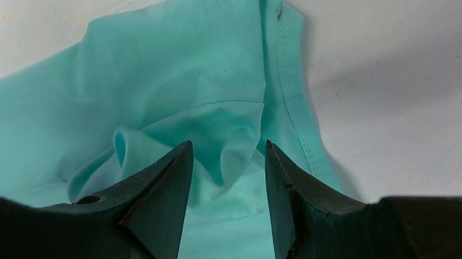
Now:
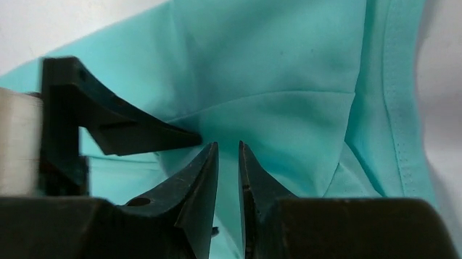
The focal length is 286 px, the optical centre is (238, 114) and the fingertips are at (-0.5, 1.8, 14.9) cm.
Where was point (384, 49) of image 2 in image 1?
[279, 71]
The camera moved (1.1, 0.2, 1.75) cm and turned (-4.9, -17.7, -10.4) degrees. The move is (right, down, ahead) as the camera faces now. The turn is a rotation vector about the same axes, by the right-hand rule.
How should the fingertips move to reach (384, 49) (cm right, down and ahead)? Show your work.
In image 1: (279, 71)
Lens distortion: small
With the camera's turn undone = (279, 71) rotated by (4.9, 17.7, 10.4) degrees = (389, 57)
Shift in y = 57 - 49 = 8 px, too small to triangulate
Estimated depth: about 14.9 cm
Right of the camera = (x - centre x) * depth / focal length = (384 - 238) * 14.9 / 286 = 7.6 cm
Down from the camera = (y - centre y) * depth / focal length = (49 - 114) * 14.9 / 286 = -3.4 cm
From the fingertips = (right, down, depth) - fingertips = (7.6, -3.4, 14.9) - (-0.5, 1.8, 14.9) = (8.1, -5.2, 0.0) cm
Between the fingers? no
